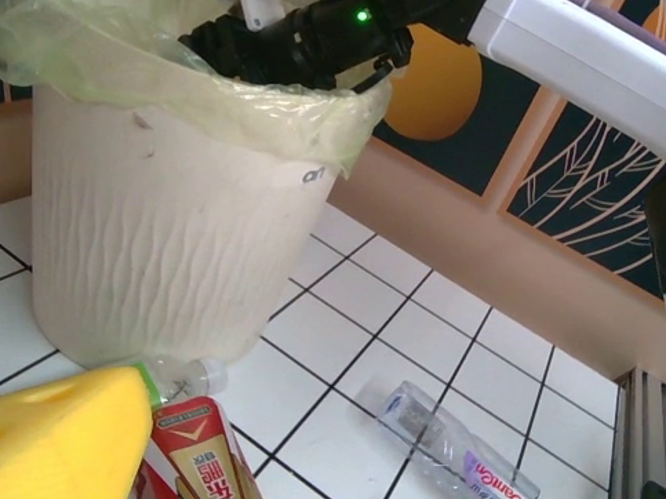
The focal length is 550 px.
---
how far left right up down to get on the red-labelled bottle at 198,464 Left by 14.5 centimeters / down by 25.2 centimeters.
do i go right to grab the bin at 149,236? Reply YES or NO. NO.
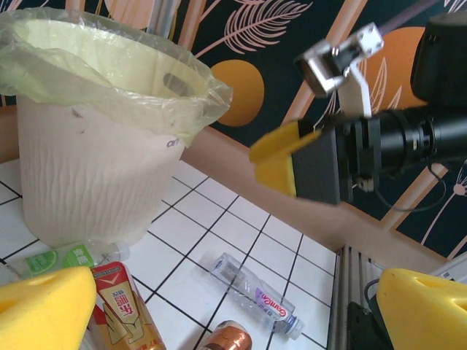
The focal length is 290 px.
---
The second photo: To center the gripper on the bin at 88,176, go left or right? Left.
